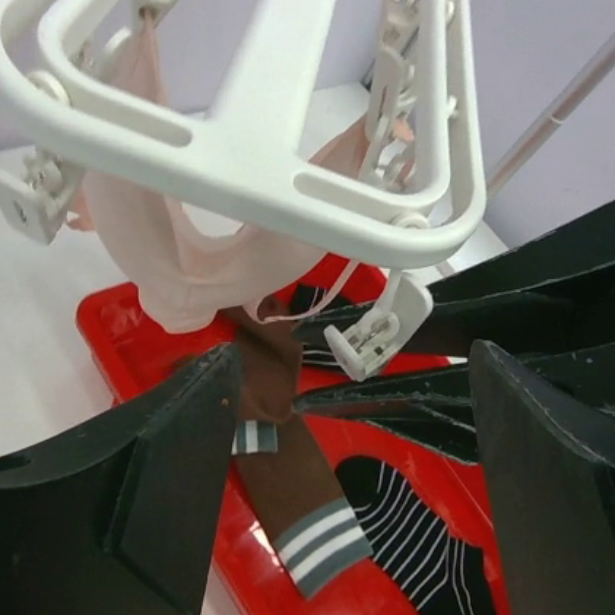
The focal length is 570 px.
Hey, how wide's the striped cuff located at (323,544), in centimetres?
7.1 cm
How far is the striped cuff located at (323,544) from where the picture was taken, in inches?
18.9 in
